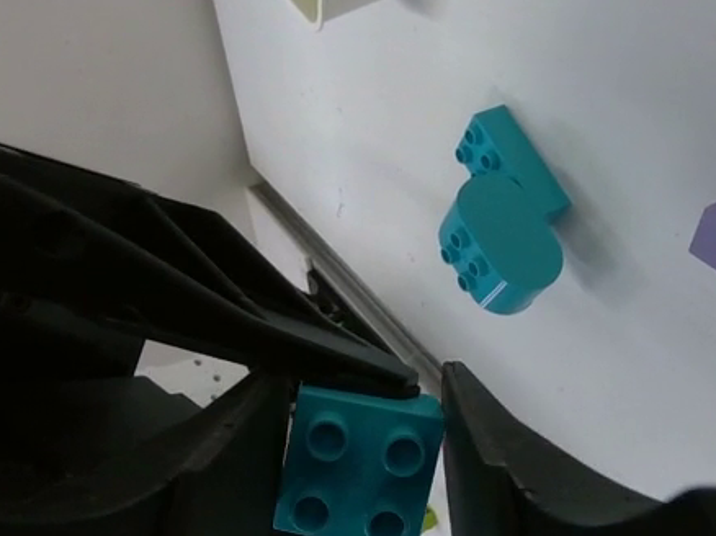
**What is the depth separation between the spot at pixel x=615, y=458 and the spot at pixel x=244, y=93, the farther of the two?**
It's 401 mm farther away.

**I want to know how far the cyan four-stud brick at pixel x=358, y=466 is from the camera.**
Around 131 mm.

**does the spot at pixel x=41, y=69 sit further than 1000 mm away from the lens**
No.

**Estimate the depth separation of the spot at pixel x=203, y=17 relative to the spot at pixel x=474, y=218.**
That's about 440 mm.

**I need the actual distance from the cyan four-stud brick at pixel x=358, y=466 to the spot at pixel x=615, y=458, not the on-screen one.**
Around 272 mm.

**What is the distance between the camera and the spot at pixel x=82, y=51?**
Its depth is about 696 mm.

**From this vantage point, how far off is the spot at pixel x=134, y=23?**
The depth is 706 mm.

